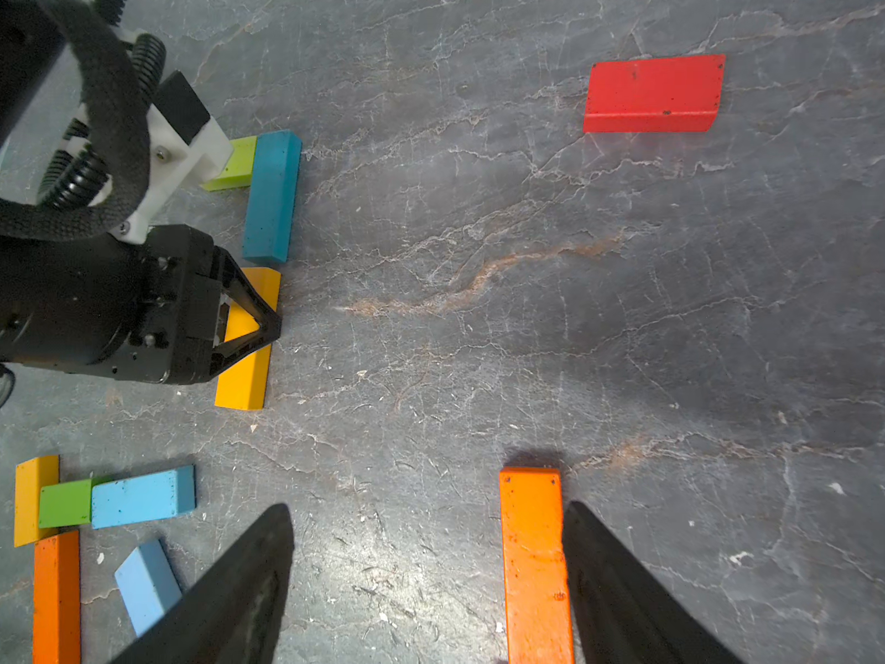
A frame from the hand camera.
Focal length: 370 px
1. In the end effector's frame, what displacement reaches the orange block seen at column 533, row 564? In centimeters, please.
right by 4.9, down by 8.6, forward by 4.7
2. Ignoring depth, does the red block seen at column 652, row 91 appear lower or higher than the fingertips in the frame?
higher
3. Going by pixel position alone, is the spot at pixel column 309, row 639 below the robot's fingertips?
yes
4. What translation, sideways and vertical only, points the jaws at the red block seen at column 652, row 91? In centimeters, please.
right by 11.3, up by 10.2
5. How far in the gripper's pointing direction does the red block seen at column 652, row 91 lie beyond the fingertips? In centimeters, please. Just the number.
15.7
